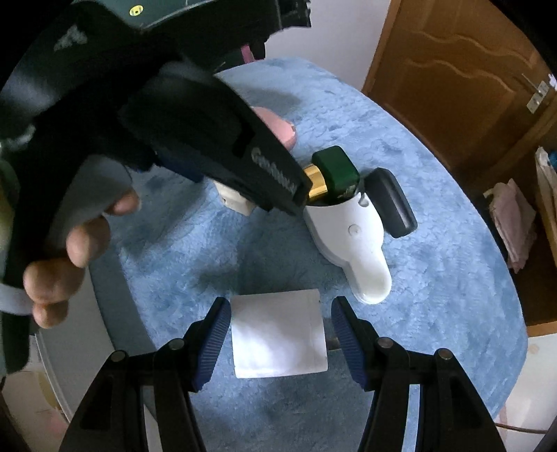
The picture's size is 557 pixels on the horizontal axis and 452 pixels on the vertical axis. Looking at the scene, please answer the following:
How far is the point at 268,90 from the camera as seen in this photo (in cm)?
22.3

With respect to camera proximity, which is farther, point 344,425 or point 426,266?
point 426,266

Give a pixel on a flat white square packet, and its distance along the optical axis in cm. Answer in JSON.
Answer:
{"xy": [278, 333], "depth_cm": 11.5}

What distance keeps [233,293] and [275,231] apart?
5.6 cm

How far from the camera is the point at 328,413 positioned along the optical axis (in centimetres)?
12.1

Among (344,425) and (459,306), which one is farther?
(459,306)

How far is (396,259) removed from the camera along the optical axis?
6.29 inches

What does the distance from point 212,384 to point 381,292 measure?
13.8 centimetres

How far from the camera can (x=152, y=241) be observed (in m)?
0.157

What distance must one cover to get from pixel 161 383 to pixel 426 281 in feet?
0.642

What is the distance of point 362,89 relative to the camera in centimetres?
97.2

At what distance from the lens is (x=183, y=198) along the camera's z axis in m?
0.170

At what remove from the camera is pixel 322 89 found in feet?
0.753

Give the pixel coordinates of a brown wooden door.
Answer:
(459,70)

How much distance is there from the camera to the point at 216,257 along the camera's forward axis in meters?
0.155

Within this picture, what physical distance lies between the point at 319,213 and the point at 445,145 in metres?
1.111

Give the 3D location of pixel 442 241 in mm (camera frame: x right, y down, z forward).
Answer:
(157, -4, 167)

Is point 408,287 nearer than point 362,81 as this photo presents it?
Yes

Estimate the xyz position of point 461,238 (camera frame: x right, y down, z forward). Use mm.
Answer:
(191, -8, 169)
